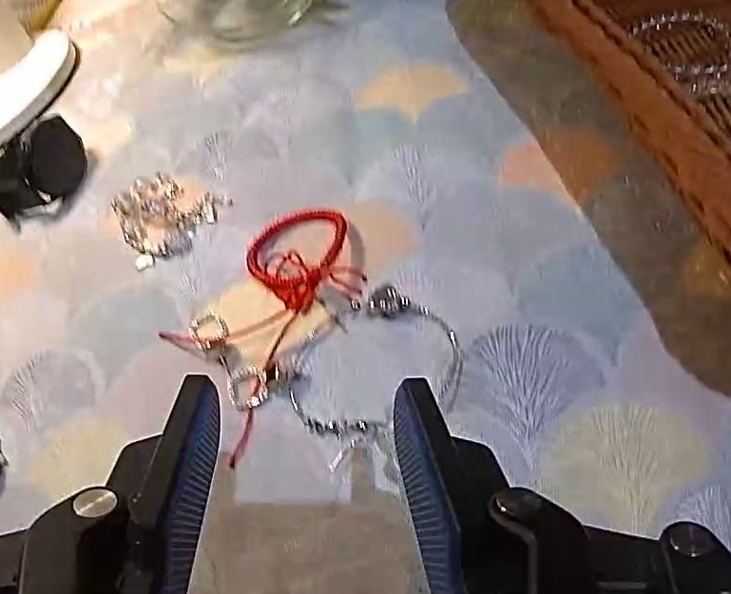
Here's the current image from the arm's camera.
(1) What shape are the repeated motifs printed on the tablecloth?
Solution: They are rounded, overlapping fan or scallop shapes.
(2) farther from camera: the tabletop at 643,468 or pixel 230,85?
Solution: Pixel 230,85.
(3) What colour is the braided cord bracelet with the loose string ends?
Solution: Bright red
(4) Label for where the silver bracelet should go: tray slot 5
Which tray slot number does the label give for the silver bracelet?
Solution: Slot 5
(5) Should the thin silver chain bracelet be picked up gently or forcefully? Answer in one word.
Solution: Gently
